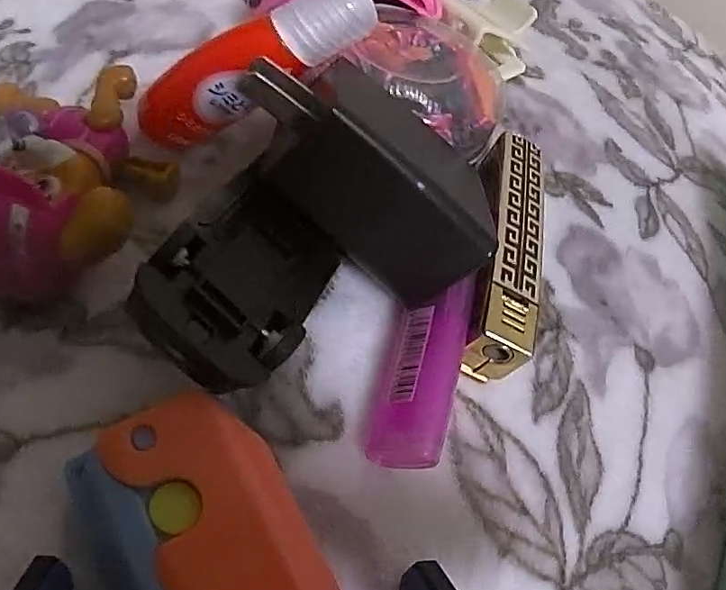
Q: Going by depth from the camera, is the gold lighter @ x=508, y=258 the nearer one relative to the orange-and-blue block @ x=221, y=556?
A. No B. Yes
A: A
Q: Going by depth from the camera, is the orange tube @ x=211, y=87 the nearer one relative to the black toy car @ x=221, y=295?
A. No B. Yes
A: A
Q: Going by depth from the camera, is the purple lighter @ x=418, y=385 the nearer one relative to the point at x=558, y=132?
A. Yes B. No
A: A
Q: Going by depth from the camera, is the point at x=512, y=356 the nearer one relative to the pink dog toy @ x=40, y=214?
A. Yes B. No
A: B
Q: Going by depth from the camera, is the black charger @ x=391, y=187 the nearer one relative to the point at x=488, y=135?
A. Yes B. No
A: A
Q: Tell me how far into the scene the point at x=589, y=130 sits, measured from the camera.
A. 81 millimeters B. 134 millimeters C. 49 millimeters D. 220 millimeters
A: D
